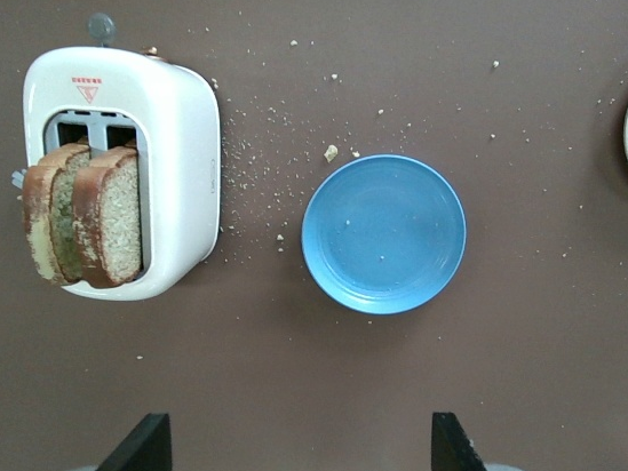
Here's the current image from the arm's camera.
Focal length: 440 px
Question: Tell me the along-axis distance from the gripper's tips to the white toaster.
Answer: Approx. 8.4 inches

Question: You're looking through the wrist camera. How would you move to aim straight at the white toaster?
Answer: Left 6.7 inches, up 6.9 inches

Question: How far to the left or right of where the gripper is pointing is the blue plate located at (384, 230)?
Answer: Right 3.0 inches

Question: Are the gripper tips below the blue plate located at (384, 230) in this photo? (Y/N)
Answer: Y

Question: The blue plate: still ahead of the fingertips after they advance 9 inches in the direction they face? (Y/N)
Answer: Y

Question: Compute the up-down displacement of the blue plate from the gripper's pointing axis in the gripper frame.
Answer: Up 2.3 inches

